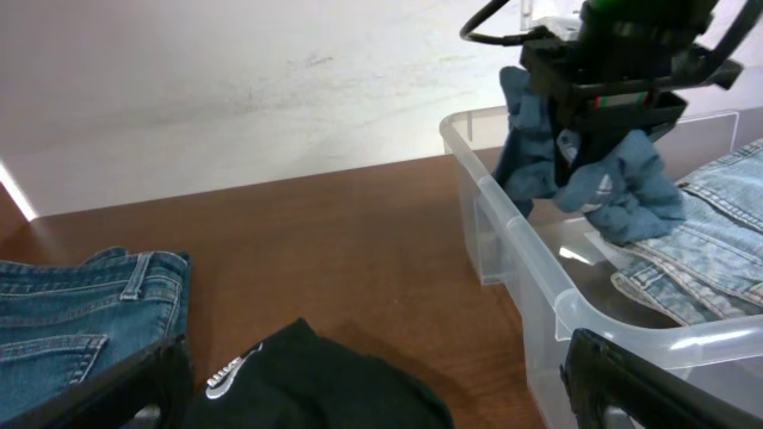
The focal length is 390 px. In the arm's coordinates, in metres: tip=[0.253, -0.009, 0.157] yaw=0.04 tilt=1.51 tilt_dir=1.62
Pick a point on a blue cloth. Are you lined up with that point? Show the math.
Blue cloth: pixel (620, 196)
Where the gripper would land if lowered vertically: below the picture
Error right in the picture ≈ 0.155 m
Error up in the picture ≈ 0.167 m
Picture right, in the arm's axes = (cos(yaw), sin(yaw)) = (cos(0.04), sin(0.04)) = (0.999, 0.040)
Picture up, in the arm's axes = (-sin(yaw), cos(yaw)) = (-0.040, 0.999)
Move = error right × picture right + error up × picture up = 0.155 × (0.999, 0.040) + 0.167 × (-0.040, 0.999) = (0.148, 0.173) m
New position = tip + move = (0.253, -0.009) + (0.148, 0.173) = (0.401, 0.164) m
Length of the move = √(0.148² + 0.173²) = 0.228 m
Lined up (within 0.02 m)? 0.228 ≥ 0.02, so no
